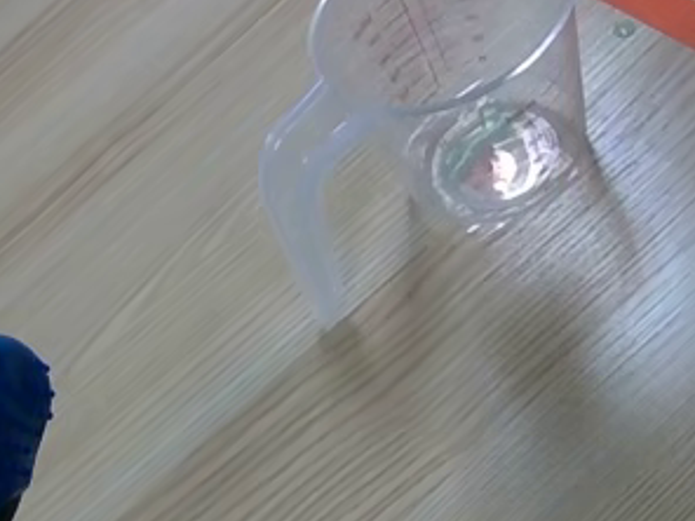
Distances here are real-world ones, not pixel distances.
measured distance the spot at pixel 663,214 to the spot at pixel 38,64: 14.3 inches
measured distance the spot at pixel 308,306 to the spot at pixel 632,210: 5.1 inches
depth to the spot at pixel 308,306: 14.7 inches
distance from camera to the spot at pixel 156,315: 15.9 inches
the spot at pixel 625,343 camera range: 12.5 inches
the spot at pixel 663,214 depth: 13.3 inches
